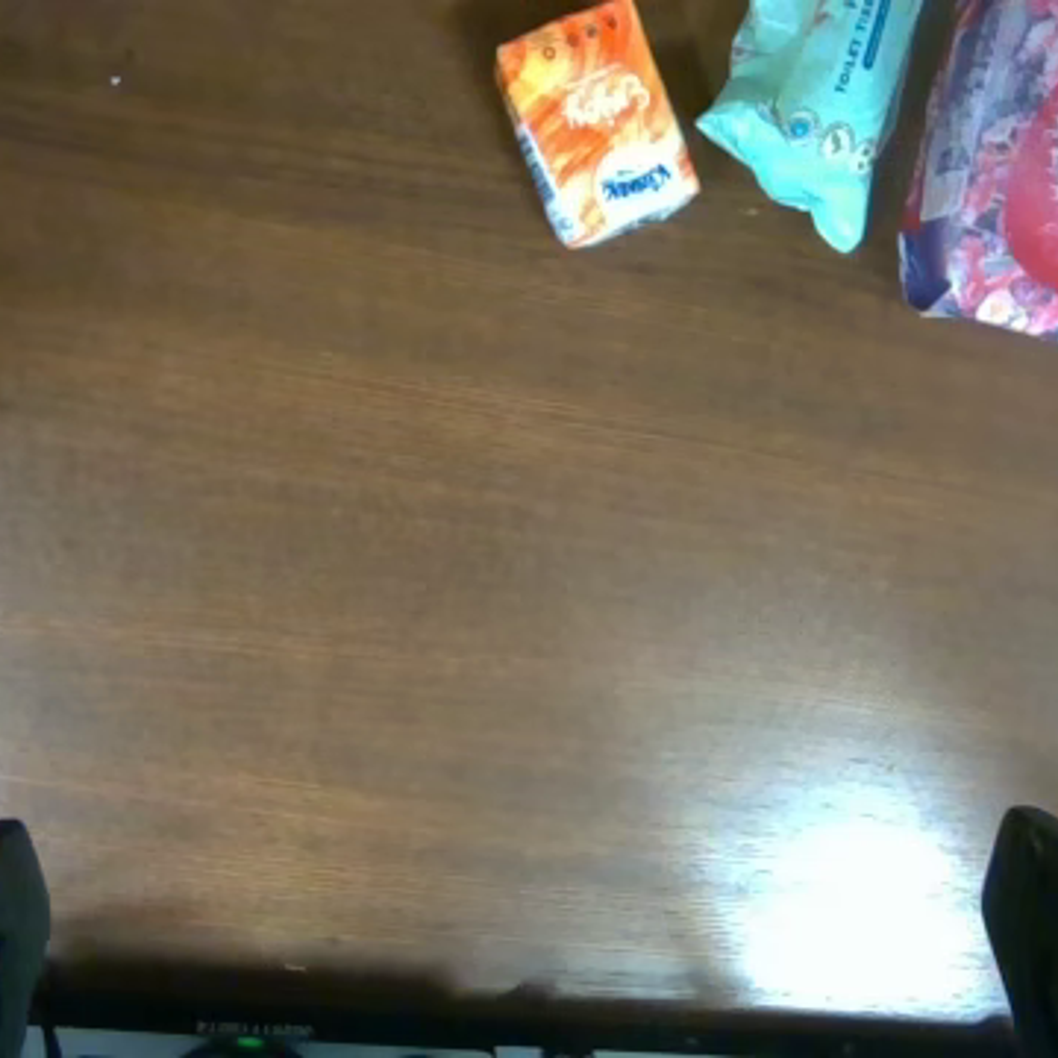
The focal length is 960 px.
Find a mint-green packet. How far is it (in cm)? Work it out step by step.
Position in the image: (803, 113)
Edges: (725, 83), (890, 128)
Size in pixels = √((890 − 725)² + (128 − 83)²) = 171 px
Real size ≈ 6.2 cm
Distance = focal length × real size / size in pixels = 960 × 6.2 / 171 = 34.8 cm
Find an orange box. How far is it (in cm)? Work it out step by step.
Position in the image: (583, 86)
Edges: (525, 150), (666, 98)
Size in pixels = √((666 − 525)² + (150 − 98)²) = 150 px
Real size ≈ 5.4 cm
Distance = focal length × real size / size in pixels = 960 × 5.4 / 150 = 34.6 cm
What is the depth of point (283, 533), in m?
0.372
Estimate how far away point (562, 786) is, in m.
0.403
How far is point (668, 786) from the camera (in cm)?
41.0
